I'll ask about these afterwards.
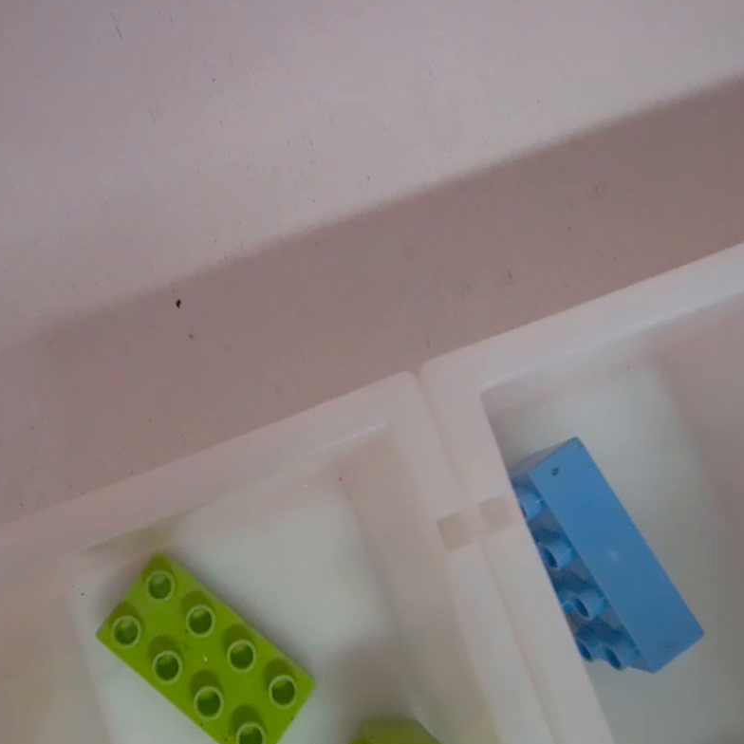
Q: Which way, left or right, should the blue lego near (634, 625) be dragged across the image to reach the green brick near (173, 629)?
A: left
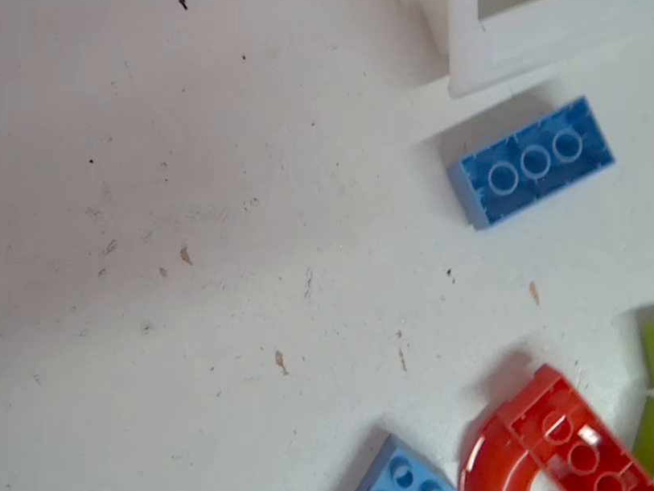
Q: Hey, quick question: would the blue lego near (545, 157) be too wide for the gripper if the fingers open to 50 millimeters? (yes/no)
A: no
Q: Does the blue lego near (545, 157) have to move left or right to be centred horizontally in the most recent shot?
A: left
